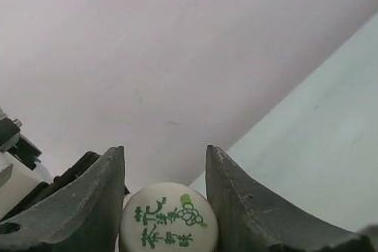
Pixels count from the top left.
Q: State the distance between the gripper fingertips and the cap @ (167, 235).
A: The distance separating the cap @ (167, 235) from the fingertips is 4.6 centimetres.
